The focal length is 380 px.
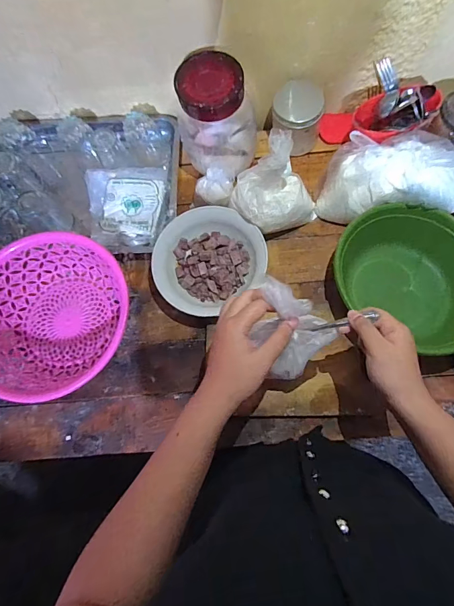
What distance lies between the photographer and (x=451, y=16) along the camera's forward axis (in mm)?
522

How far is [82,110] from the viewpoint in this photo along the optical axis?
2.353 feet

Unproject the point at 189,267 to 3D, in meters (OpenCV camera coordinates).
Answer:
(-0.064, -0.063, 0.653)

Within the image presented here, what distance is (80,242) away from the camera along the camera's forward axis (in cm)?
63.0

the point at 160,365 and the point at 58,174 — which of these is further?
the point at 58,174

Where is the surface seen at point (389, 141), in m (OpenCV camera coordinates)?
(0.259, -0.257, 0.576)

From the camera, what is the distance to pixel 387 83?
0.594 m

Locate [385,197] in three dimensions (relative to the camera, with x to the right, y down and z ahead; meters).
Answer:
(0.252, -0.168, 0.580)

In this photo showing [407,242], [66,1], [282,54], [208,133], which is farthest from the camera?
[407,242]

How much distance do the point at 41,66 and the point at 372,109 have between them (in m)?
0.567

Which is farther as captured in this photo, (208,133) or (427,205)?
(208,133)

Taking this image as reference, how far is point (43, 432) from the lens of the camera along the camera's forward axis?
636 mm

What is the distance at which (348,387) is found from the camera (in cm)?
60.0

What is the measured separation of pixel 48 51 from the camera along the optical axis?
1.948 ft

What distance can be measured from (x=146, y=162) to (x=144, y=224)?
162 mm

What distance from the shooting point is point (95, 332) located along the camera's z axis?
667mm

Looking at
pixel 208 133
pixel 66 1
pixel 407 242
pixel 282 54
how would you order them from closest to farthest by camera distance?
1. pixel 66 1
2. pixel 282 54
3. pixel 208 133
4. pixel 407 242

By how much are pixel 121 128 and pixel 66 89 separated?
0.131m

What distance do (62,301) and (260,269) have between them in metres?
0.355

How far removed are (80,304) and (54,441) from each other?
0.222m

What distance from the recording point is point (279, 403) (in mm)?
596

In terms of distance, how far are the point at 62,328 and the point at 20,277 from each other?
115mm

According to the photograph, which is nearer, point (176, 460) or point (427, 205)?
point (176, 460)
